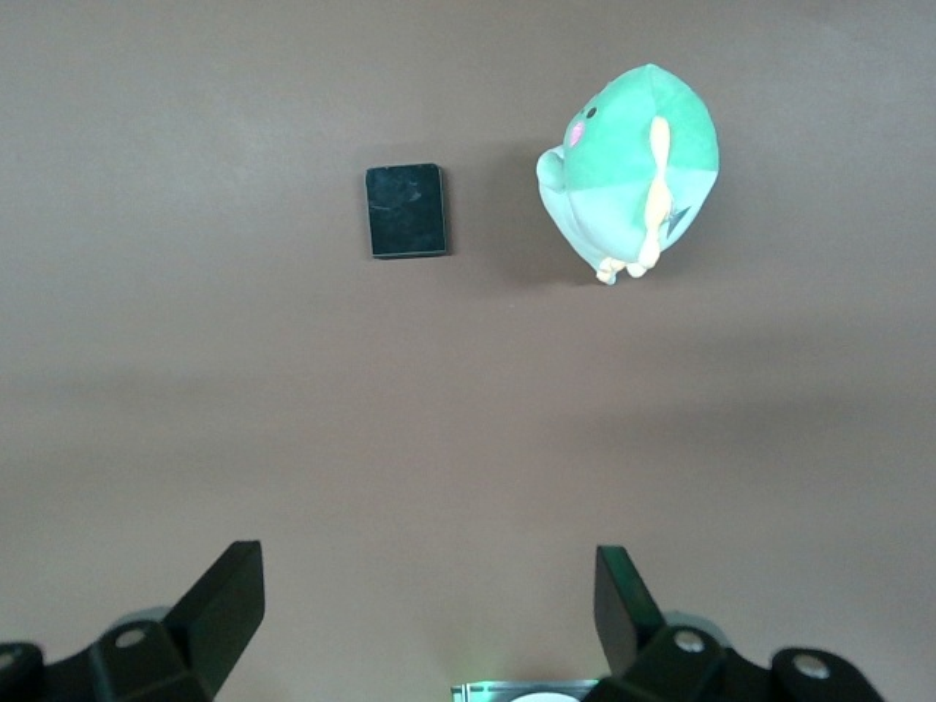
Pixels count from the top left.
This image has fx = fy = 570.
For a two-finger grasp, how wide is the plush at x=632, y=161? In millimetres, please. 108 millimetres.
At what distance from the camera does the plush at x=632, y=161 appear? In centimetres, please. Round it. 36 centimetres.
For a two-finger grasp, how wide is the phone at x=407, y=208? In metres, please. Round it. 0.07 metres.
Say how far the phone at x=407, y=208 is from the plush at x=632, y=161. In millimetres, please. 242 millimetres.
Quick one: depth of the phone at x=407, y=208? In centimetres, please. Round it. 54 centimetres.
